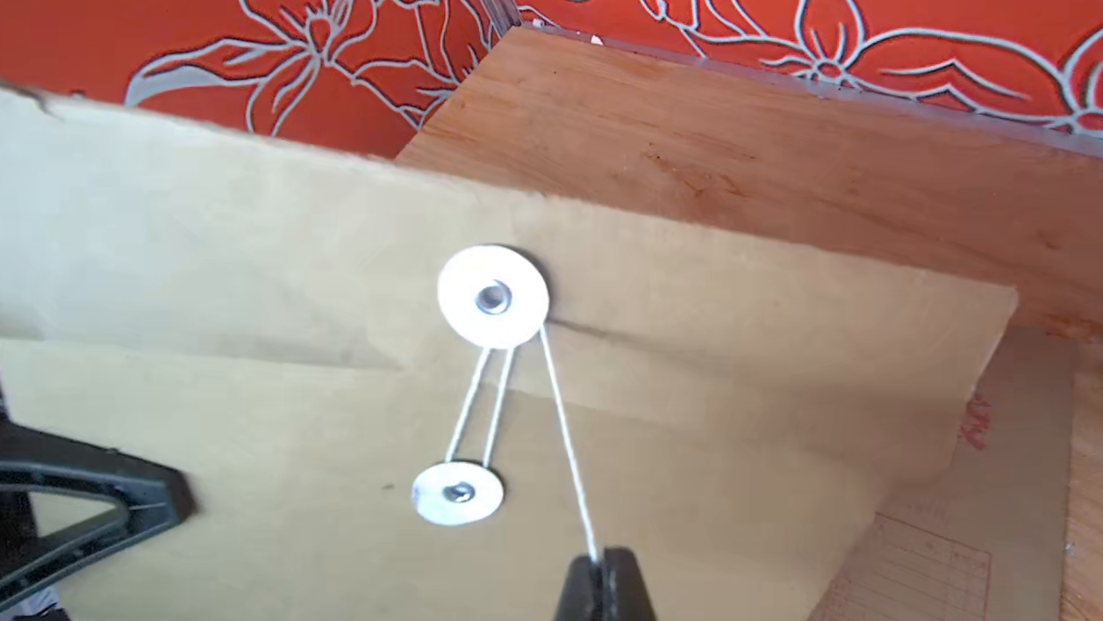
Is the breadth of the white disc at [494, 294] smaller than 4.5 cm?
Answer:
Yes.
How far back from the lens is the white disc at [494, 294]?
Answer:
12.8 cm.
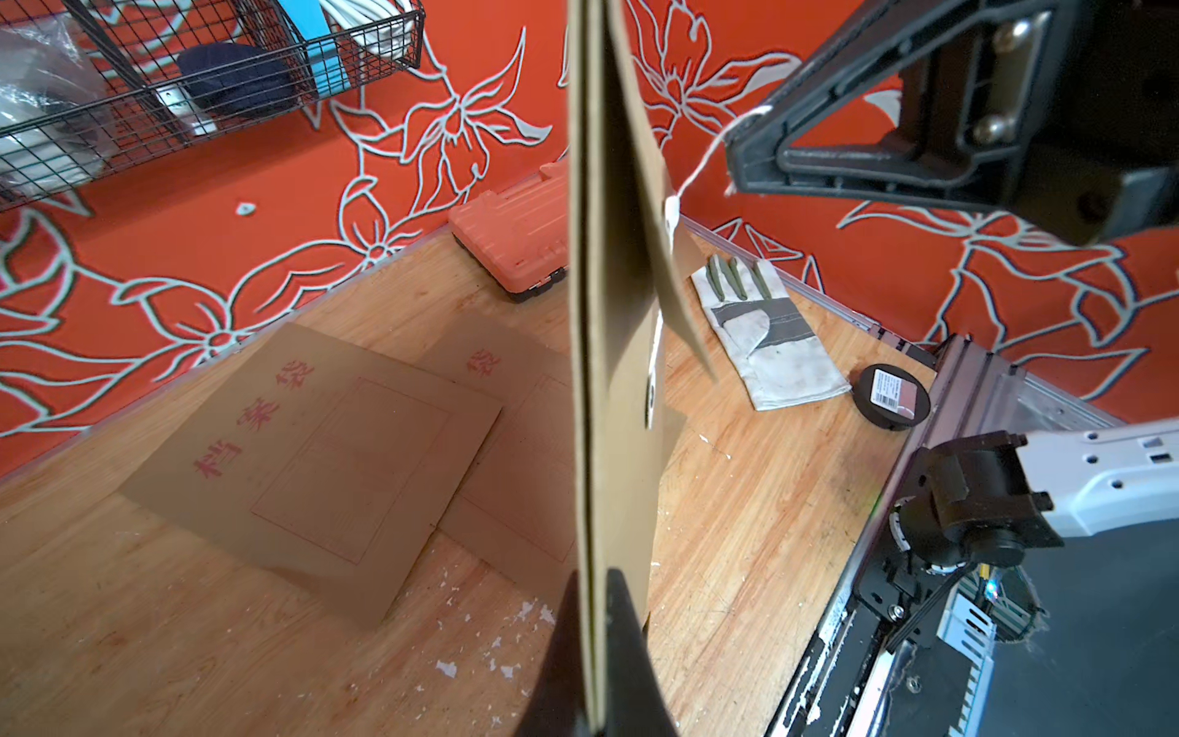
How far back from the lens is the work glove at [775, 351]?
Answer:
56.0 cm.
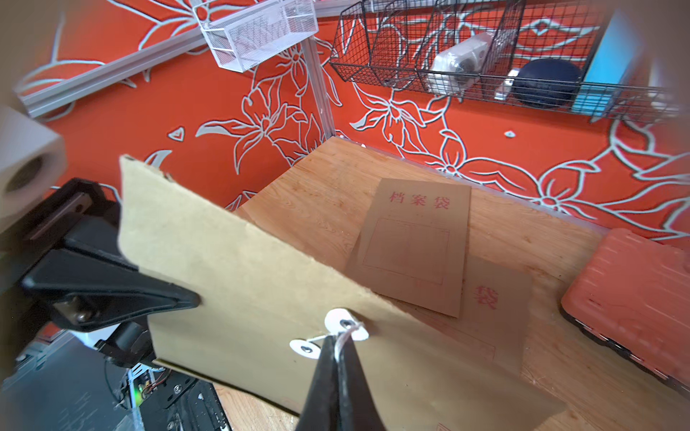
How far back from the lens is the orange tool case at [605, 309]?
Answer:
35.0 cm.
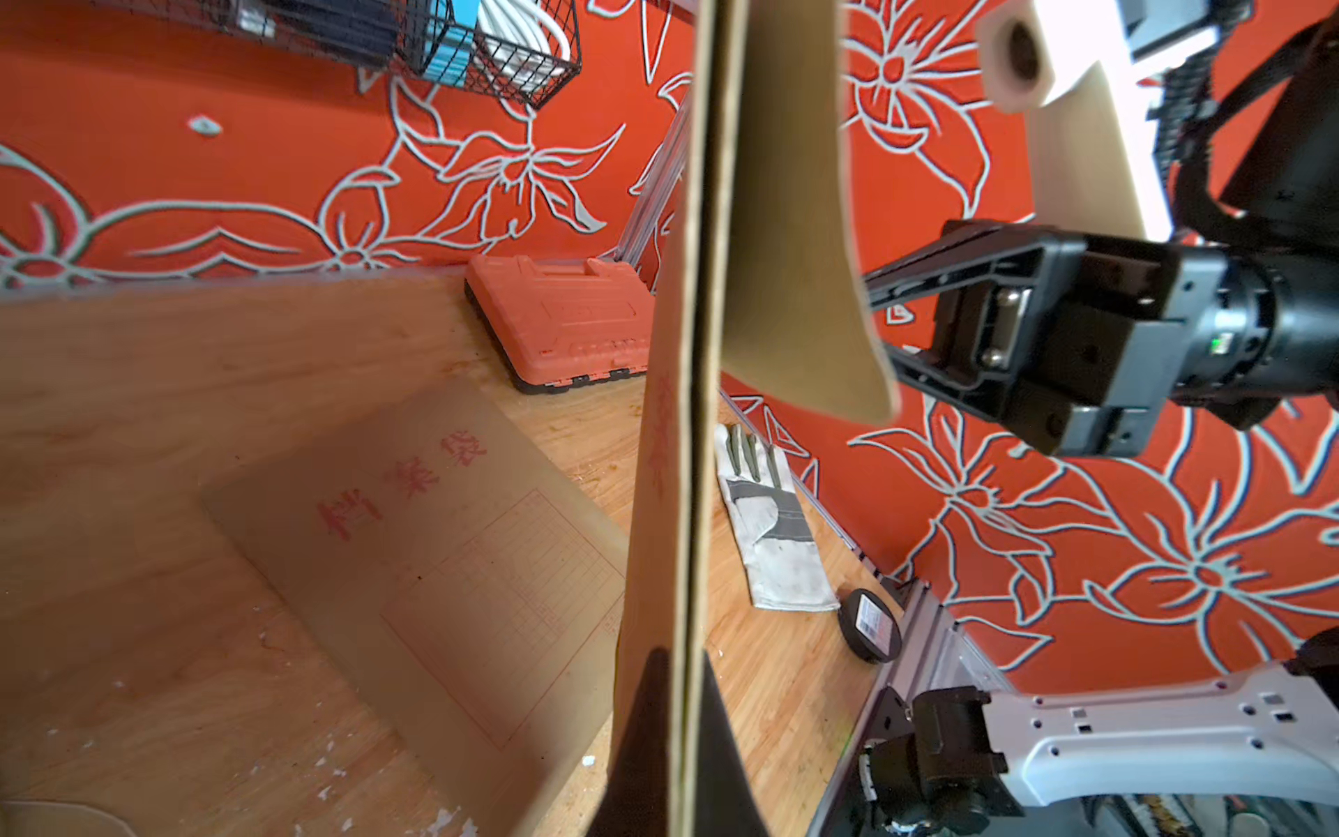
How far back from the lens is the orange case at [565, 315]?
Answer:
60.5 cm.
